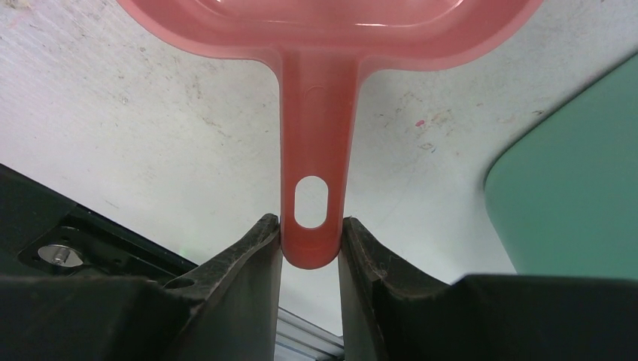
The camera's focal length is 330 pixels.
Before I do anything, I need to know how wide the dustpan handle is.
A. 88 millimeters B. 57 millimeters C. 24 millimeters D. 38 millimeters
C
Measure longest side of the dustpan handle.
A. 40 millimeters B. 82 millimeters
B
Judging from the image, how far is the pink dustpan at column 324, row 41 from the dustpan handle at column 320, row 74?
13 millimeters.
